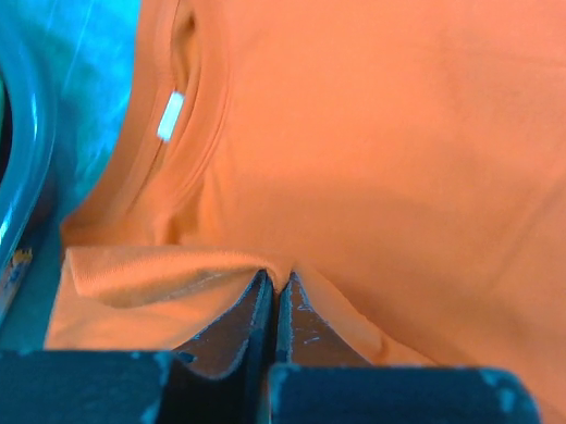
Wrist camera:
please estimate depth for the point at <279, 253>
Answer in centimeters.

Roughly 27 cm.

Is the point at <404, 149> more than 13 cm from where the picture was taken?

Yes.

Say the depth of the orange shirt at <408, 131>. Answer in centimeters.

Roughly 26 cm.

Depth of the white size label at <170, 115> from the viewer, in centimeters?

Roughly 27 cm.

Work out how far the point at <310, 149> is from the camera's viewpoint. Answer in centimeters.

Roughly 27 cm.

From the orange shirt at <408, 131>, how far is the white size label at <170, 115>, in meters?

Roughly 0.15 m.

